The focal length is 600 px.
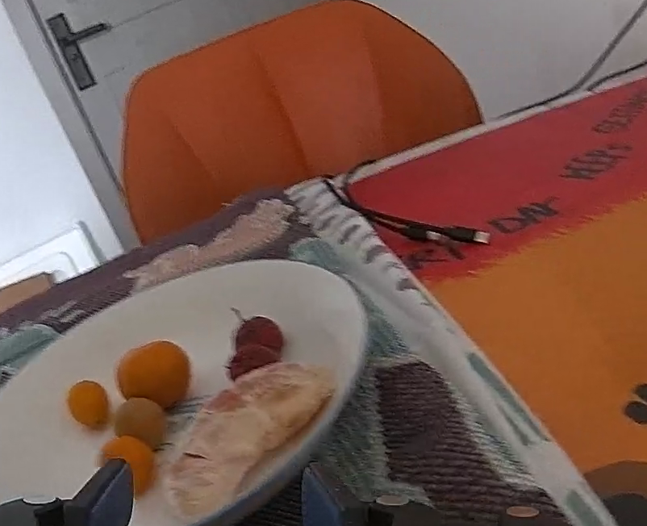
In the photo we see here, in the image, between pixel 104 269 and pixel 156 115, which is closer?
pixel 104 269

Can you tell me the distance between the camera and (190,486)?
0.210 meters

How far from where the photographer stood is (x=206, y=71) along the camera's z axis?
0.788 metres

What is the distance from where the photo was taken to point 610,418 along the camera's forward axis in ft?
0.694

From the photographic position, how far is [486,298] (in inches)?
12.22

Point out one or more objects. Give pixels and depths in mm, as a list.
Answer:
- pale segment [248, 432]: 228 mm
- plate [32, 465]: 258 mm

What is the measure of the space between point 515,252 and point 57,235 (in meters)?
1.598

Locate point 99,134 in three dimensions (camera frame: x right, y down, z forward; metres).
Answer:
(-0.623, -0.379, 1.610)

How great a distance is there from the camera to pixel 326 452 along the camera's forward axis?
23.0 centimetres

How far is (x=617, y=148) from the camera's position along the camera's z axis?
433mm

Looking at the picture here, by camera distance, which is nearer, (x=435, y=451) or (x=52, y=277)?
(x=435, y=451)

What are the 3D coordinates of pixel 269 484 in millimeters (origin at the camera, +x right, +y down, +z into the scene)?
(-16, 70, 181)

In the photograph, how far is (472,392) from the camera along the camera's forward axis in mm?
228

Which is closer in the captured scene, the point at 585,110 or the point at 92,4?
the point at 585,110

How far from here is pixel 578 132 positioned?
0.487m

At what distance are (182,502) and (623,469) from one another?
162mm

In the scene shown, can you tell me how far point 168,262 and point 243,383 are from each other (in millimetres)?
252

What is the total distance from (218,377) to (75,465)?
0.279ft
